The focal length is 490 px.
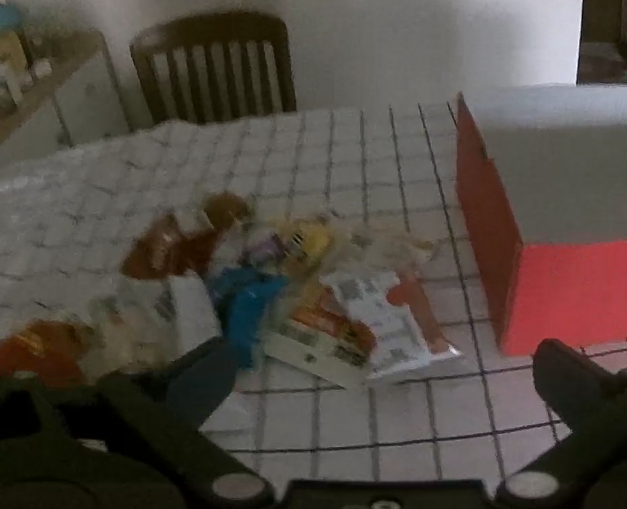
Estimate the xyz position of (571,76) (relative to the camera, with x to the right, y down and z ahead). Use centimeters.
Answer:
(71.4, -50.1, 120.1)

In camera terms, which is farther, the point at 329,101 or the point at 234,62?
the point at 329,101

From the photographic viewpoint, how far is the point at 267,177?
0.55m

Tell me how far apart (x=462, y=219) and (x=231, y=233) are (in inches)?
8.59

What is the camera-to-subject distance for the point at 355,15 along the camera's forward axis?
1133mm

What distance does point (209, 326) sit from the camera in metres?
0.34

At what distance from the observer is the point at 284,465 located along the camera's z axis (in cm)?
29.8

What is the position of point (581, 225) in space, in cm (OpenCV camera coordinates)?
(24.3, -2.5, 40.7)

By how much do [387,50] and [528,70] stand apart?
0.40 metres

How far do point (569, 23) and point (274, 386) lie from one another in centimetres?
124.7

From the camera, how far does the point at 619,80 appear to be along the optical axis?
7.168 feet

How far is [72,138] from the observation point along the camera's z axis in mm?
1042

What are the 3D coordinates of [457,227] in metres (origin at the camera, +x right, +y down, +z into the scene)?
(0.130, -0.024, 0.437)

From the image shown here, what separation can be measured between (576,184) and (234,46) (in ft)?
3.15

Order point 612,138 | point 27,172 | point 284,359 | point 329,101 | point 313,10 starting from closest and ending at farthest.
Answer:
1. point 284,359
2. point 612,138
3. point 27,172
4. point 313,10
5. point 329,101

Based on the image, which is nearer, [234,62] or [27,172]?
[27,172]

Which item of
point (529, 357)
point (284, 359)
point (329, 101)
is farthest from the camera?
point (329, 101)

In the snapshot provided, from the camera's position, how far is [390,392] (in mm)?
325

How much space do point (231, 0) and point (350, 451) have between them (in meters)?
1.14

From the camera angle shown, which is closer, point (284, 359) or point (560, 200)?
point (284, 359)

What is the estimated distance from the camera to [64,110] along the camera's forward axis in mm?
1007

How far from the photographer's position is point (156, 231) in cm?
43.1

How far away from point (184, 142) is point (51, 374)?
0.41 m
